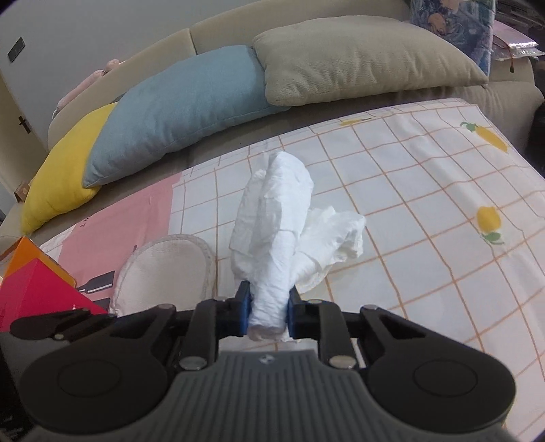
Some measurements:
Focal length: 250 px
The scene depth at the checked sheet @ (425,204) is 8.5 inches.
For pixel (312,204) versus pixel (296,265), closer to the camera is pixel (296,265).
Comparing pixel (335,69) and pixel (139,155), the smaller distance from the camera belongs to pixel (335,69).
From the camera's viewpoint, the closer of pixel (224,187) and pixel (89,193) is pixel (224,187).
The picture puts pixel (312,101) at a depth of 14.7 inches.
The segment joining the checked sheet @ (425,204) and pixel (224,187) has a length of 9.5 inches.
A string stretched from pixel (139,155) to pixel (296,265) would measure 16.3 inches.
